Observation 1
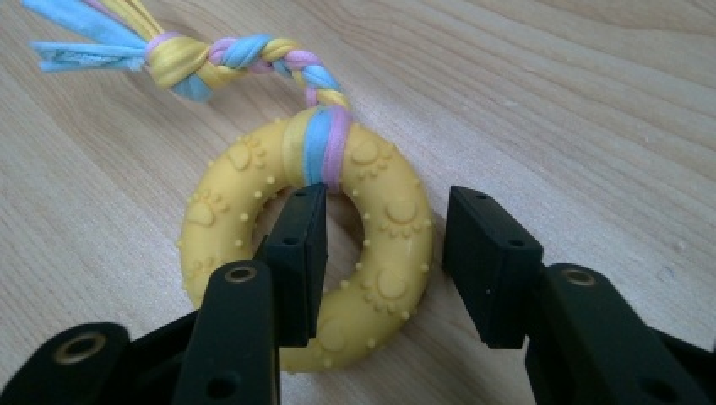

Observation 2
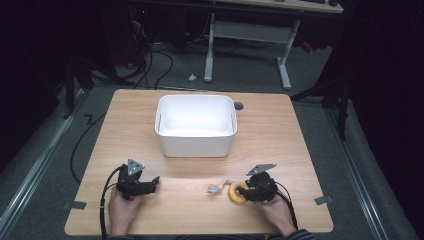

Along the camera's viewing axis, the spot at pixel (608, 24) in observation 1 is 13 cm out.
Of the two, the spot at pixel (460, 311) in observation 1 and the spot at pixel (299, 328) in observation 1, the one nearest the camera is the spot at pixel (299, 328) in observation 1.
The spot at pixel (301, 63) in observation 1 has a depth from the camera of 11 cm.
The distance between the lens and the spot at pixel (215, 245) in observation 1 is 9 cm.
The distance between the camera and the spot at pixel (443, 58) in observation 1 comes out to 13 cm.
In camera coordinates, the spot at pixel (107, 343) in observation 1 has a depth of 5 cm.
